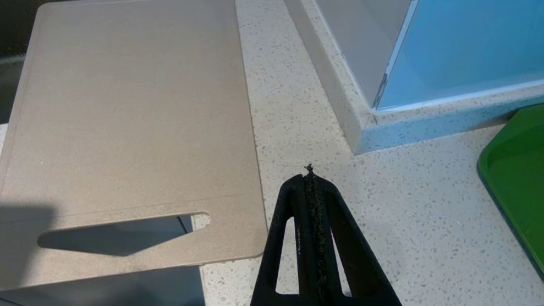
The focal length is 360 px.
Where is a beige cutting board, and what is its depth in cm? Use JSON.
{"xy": [130, 146], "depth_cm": 36.6}
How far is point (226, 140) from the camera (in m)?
0.371
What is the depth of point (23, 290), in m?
0.311
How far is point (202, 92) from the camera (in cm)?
40.2
